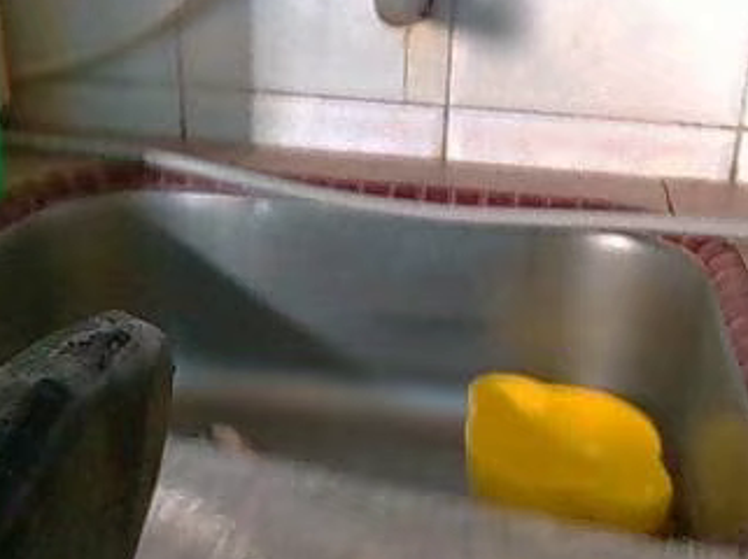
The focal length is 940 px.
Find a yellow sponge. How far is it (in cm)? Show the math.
Position in the image: (569, 453)
Endpoints: (464, 433), (668, 471)
Span in pixels = √((668 − 464)² + (471 − 433)²) = 208 px
Real span ≈ 11.2 cm
Depth = focal length × real span / span in pixels = 940 × 11.2 / 208 = 50.6 cm
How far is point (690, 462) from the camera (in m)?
0.462
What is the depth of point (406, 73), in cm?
62.6
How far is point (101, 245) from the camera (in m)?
0.585
